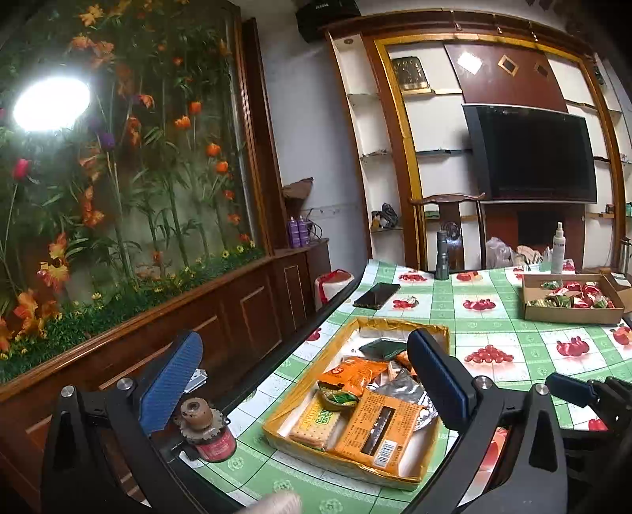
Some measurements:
1. Let me know the depth of the biscuit pack located at (316, 421).
25.2 cm.
2. Give a pixel on the dark green packet, and its distance along the optical axis in centimeters.
(381, 348), 37.7 cm
3. Which one is less deep in the scene, the orange box located at (379, 429) or the spot at pixel (300, 203)?
The orange box located at (379, 429).
4. Point to the black phone, then give the depth in centimeters.
(375, 295), 63.9 cm
